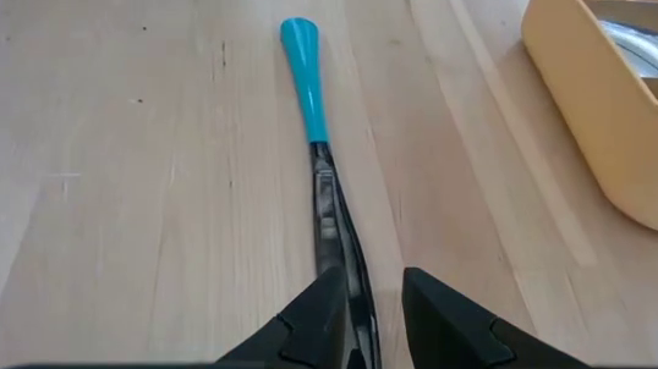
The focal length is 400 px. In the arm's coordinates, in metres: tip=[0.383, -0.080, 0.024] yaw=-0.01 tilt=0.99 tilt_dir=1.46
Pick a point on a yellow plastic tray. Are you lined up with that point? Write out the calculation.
Yellow plastic tray: at (636, 133)
Spot straight below the gripper: (354, 328)
Offset right in the picture ~ 0.122 m
Offset up in the picture ~ 0.084 m
Picture right, in the arm's axes = (cos(yaw), sin(yaw)) = (cos(-0.01), sin(-0.01)) = (1.000, -0.010)
Picture up, in the arm's axes = (-sin(yaw), cos(yaw)) = (0.010, 1.000)
Move = offset right * picture right + offset up * picture up = 0.122 * (1.000, -0.010) + 0.084 * (0.010, 1.000) = (0.123, 0.083) m
Target = tip + move = (0.383, -0.080) + (0.123, 0.083) = (0.506, 0.003) m
Distance to move = sqrt(0.123**2 + 0.083**2) = 0.148 m
Lined up (within 0.02 m)? 0.148 >= 0.02, so no
